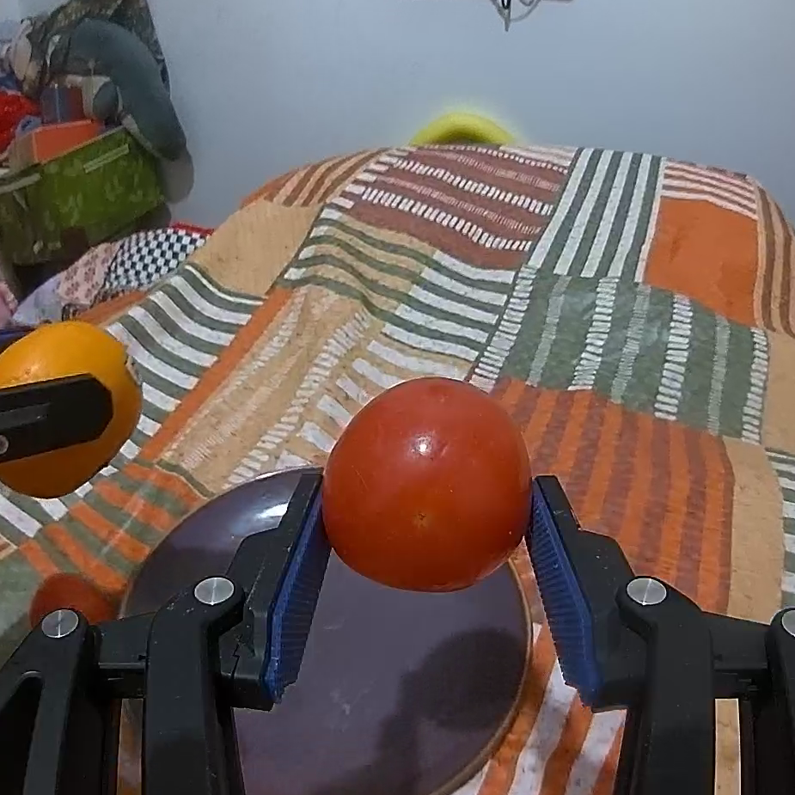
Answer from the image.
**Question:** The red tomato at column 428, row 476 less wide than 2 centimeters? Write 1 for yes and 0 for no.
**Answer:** 0

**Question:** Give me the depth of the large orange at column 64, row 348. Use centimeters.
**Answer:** 13.2 centimeters

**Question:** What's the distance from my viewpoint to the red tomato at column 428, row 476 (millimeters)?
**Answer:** 94 millimeters

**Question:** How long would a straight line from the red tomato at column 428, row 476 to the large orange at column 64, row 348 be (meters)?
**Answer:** 0.116 meters

